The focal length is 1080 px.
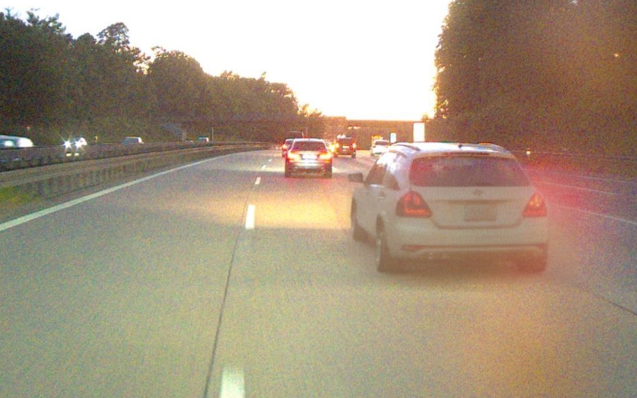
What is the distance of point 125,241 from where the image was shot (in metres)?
15.4

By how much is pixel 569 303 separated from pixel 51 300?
15.7 ft

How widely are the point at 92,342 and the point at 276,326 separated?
1.54 metres

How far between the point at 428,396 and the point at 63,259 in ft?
25.5

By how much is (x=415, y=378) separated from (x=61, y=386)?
220 centimetres

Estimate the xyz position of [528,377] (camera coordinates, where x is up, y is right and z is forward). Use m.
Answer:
(-1.08, 1.33, 7.08)

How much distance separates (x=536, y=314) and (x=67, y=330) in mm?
4130

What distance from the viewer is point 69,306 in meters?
9.54

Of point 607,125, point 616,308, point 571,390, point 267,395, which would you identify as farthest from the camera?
point 607,125

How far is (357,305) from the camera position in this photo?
990cm

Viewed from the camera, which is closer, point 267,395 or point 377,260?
point 267,395

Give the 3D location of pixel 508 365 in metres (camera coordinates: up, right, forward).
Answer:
(-1.06, 1.26, 7.40)

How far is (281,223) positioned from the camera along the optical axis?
63.1 ft

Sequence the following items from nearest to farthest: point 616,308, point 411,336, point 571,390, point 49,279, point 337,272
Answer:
point 571,390 < point 411,336 < point 616,308 < point 49,279 < point 337,272

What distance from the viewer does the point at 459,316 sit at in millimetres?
9770

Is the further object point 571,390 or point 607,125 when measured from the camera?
point 607,125

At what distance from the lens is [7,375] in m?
6.79

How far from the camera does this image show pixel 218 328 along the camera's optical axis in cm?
858

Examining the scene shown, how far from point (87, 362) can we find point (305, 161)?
111 feet

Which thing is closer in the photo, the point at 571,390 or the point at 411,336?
the point at 571,390

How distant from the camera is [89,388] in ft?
21.4

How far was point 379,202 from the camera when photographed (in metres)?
12.7

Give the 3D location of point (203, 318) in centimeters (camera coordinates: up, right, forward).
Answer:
(-95, -96, 898)
